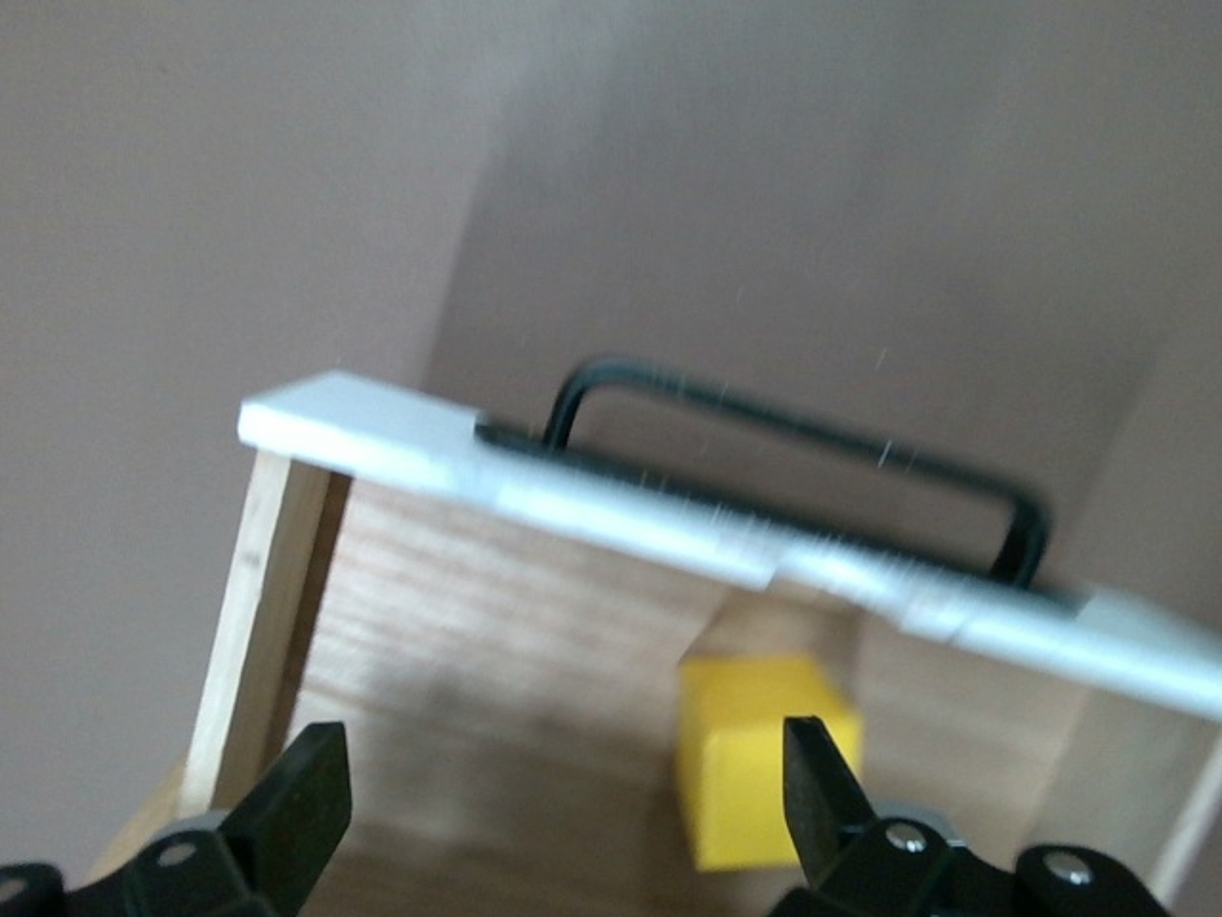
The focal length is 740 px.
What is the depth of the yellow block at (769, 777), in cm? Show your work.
True size: about 6.5 cm
Edges: (767, 658), (772, 866)
Size in pixels = sqrt((772 - 767)^2 + (866 - 658)^2) = 208 px
Depth = focal length * true size / size in pixels = 740 * 6.5 / 208 = 23.1 cm
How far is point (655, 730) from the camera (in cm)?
26.9
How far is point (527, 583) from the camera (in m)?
0.25
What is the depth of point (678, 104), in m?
0.34
